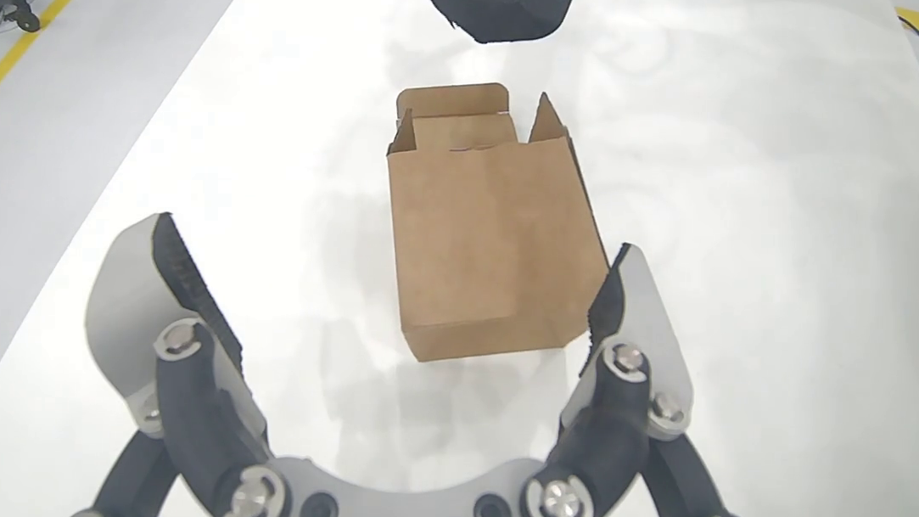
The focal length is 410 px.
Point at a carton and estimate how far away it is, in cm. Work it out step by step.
Pixel: (486, 232)
Edge pixels: (393, 227), (592, 211)
Size in the image = √((592 − 393)² + (227 − 211)²) = 200 px
Physical size ≈ 8.2 cm
Depth = focal length × physical size / size in the image = 410 × 8.2 / 200 = 16.8 cm
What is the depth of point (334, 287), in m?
0.242
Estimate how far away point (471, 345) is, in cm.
19.1
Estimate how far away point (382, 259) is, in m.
0.248
